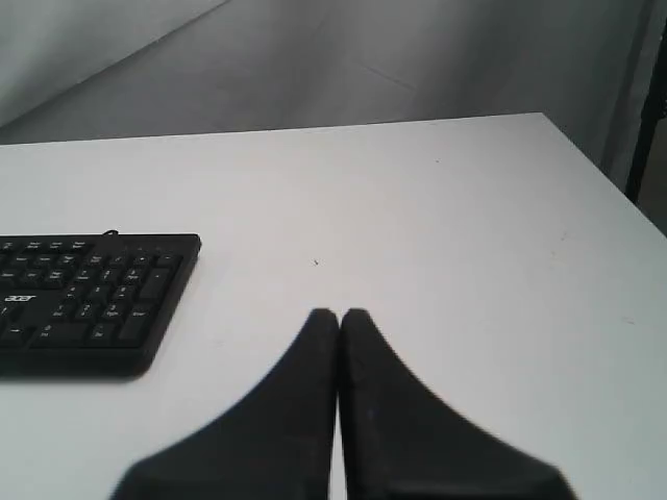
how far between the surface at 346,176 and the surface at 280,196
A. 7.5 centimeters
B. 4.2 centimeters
A

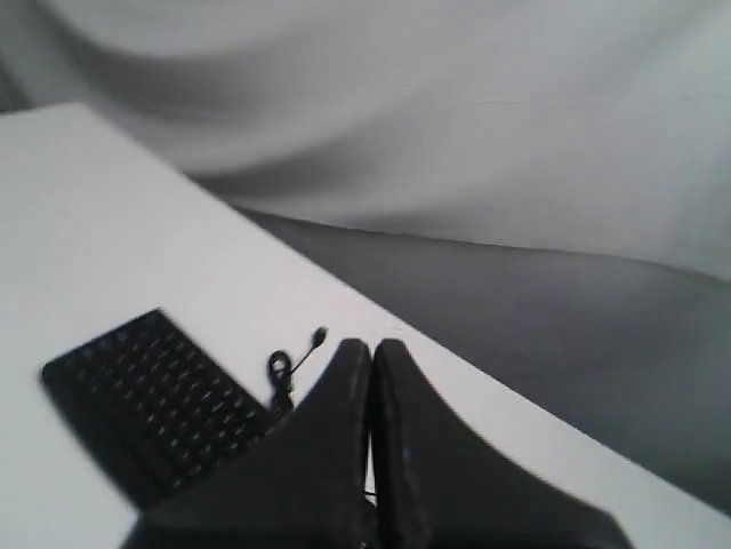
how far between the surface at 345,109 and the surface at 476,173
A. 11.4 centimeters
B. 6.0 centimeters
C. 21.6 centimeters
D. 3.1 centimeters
C

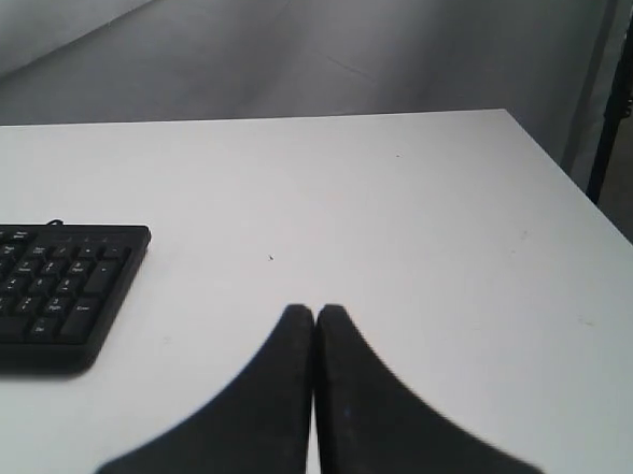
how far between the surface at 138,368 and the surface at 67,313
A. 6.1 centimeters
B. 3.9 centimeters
A

